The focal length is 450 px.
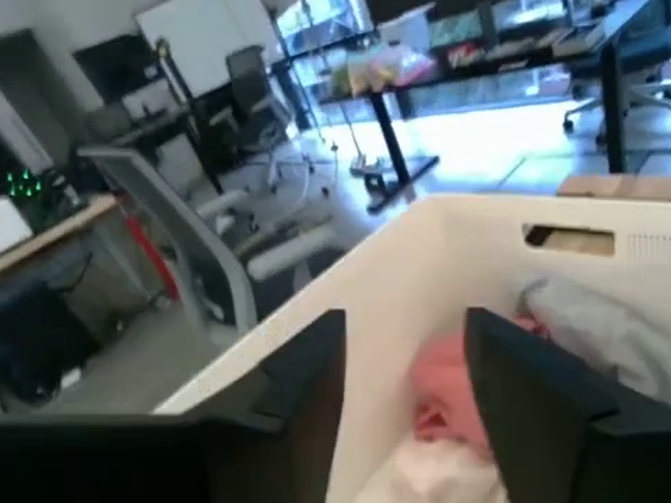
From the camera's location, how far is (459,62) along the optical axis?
2284 mm

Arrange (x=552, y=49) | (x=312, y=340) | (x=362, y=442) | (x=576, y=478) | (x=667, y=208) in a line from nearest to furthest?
(x=576, y=478), (x=312, y=340), (x=667, y=208), (x=362, y=442), (x=552, y=49)

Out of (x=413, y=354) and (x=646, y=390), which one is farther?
(x=413, y=354)

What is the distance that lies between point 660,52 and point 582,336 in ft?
9.03

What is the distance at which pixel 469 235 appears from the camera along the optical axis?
18.46 inches

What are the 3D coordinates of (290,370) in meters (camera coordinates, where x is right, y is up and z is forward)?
(-0.007, -0.019, 0.073)

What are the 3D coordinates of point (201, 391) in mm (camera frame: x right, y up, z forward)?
(-102, -107, 349)

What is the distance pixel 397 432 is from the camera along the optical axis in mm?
486

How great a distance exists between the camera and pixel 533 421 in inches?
2.75

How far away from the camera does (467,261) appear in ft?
1.59

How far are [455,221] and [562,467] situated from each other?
16.91 inches

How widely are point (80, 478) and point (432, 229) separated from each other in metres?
0.47

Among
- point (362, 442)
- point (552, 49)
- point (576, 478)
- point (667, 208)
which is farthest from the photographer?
point (552, 49)

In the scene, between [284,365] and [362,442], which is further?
[362,442]

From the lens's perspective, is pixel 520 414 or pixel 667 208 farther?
pixel 667 208

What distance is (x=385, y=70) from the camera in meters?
2.44

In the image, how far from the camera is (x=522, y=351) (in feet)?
0.25

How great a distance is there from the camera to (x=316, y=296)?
0.41 meters

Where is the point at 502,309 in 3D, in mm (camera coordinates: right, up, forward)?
(177, -61, 469)

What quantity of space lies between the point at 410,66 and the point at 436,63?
14.3 centimetres

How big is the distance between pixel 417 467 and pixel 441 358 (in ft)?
0.35

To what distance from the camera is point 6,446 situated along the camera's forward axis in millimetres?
36
